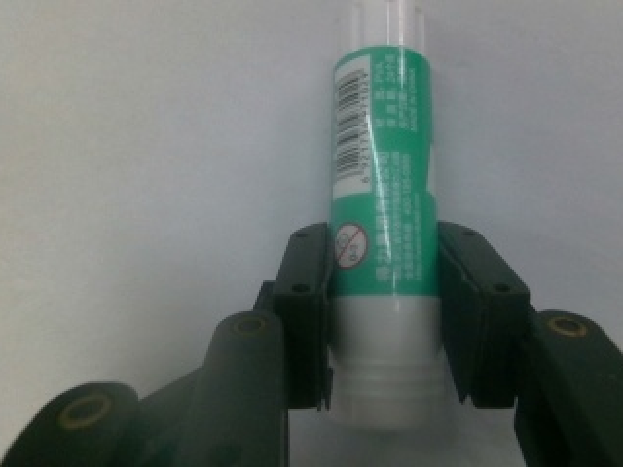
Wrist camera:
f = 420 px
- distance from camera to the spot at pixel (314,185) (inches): 4.6
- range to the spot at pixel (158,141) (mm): 123
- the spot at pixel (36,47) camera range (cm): 13.3
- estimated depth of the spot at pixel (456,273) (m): 0.072
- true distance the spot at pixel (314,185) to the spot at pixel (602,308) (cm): 8.1
